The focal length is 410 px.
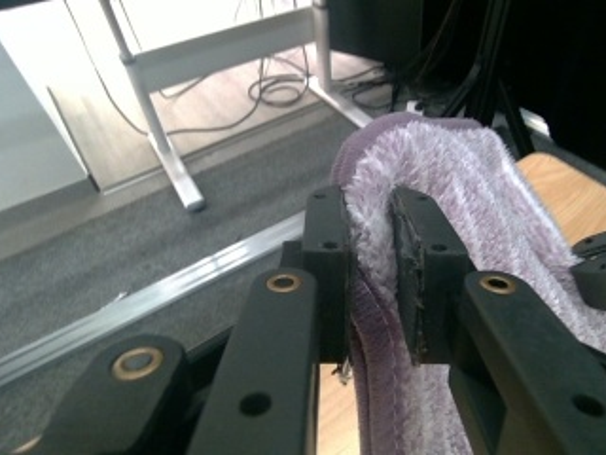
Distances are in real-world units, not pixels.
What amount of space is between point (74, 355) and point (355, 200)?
122.7 centimetres

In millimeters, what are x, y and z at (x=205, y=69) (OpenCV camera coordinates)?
(-362, -595, 1583)

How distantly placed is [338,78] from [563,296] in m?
2.00

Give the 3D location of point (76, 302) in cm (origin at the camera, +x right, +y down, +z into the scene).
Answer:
(-63.7, 21.2, 122.3)

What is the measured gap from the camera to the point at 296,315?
66 mm

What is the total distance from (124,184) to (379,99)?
112.8 centimetres

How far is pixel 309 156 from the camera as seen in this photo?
1.61 metres

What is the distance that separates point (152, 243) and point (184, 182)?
256mm

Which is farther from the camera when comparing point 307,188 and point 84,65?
point 84,65

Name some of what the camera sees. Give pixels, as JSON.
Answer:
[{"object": "fluffy towel", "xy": [468, 190]}]

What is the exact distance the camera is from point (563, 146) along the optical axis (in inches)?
53.46

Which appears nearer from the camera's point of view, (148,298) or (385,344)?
(385,344)

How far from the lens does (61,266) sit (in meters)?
1.32

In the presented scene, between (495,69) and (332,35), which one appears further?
(332,35)

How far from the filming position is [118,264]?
1306 millimetres

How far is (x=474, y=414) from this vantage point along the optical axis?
0.07m

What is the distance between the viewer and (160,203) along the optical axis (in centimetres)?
147.5

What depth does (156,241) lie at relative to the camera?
135.8cm
